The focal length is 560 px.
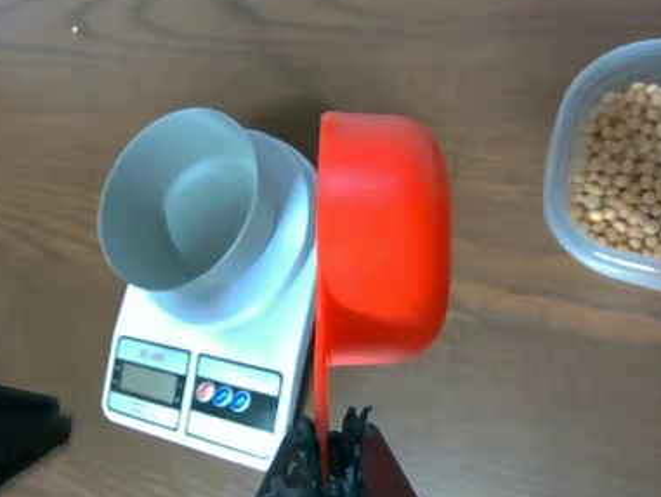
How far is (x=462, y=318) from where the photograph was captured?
34.1 cm

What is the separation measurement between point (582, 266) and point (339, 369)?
0.518 ft

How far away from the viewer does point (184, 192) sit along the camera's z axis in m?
0.398

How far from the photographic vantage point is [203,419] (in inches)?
14.48

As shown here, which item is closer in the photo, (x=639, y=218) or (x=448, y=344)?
(x=639, y=218)

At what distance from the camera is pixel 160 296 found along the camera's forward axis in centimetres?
34.9

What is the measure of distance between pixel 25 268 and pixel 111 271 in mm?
104

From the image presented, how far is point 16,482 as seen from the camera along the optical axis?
43.3 cm

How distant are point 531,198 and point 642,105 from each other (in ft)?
0.269

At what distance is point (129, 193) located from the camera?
37.9 centimetres

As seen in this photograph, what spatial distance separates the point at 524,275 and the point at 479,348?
51 mm

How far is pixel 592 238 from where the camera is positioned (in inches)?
10.25

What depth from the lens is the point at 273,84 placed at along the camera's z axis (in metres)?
0.451

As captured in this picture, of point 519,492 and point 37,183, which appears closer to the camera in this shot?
point 519,492

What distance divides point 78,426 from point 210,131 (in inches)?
9.89

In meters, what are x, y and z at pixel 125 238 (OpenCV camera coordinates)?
(-0.136, -0.006, 0.371)

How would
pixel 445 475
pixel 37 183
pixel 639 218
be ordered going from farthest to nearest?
pixel 37 183 → pixel 445 475 → pixel 639 218

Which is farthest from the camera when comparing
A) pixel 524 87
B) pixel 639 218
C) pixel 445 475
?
pixel 524 87

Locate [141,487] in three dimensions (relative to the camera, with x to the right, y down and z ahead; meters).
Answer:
(-0.135, 0.170, 0.390)

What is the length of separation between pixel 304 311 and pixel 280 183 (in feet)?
0.278

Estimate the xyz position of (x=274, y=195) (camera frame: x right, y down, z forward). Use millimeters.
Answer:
(-35, -33, 357)

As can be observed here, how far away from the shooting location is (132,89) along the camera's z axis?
513 millimetres

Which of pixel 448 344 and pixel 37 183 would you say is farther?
pixel 37 183
